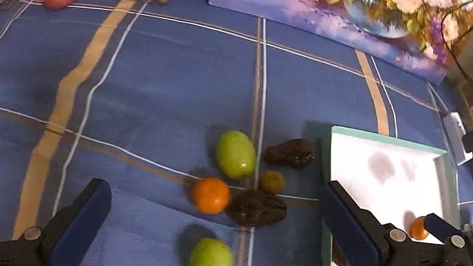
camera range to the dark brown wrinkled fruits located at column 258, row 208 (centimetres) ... 21
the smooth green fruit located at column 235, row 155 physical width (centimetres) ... 4
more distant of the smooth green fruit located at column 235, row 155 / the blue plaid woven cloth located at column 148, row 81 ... blue plaid woven cloth
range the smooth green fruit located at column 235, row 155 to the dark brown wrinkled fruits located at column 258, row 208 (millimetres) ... 55
